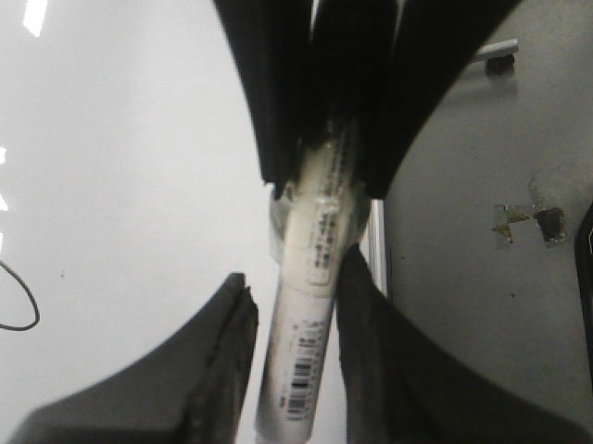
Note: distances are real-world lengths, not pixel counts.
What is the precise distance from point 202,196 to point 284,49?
0.26m

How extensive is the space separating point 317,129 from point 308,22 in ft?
0.07

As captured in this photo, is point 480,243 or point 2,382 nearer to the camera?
point 2,382

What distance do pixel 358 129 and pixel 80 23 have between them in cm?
29.2

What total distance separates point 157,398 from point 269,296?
29.0 cm

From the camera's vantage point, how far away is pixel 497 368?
956 mm

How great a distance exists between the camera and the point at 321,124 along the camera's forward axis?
0.10 meters

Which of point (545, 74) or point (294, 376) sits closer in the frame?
point (294, 376)

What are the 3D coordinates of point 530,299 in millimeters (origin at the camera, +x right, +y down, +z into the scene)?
(492, 207, 967)

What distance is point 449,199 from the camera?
111.4 centimetres

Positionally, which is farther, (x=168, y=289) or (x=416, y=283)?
(x=416, y=283)

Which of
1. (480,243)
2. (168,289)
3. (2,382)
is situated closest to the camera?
(2,382)

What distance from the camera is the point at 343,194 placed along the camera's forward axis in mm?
105

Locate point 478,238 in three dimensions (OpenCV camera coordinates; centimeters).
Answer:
(41.9, 8.5, 105.5)

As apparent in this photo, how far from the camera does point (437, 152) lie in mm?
1163

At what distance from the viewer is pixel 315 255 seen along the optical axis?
10.7 cm

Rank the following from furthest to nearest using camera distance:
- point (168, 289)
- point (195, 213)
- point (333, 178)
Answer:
point (195, 213) → point (168, 289) → point (333, 178)

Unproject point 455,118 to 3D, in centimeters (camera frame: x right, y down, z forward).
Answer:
(40.4, -21.2, 116.7)

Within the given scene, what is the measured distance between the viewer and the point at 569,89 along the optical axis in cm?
105.5

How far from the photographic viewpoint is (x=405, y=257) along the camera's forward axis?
1.12 m

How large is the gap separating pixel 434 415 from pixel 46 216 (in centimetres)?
27.9

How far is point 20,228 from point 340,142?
247 millimetres

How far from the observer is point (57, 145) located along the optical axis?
0.957 ft
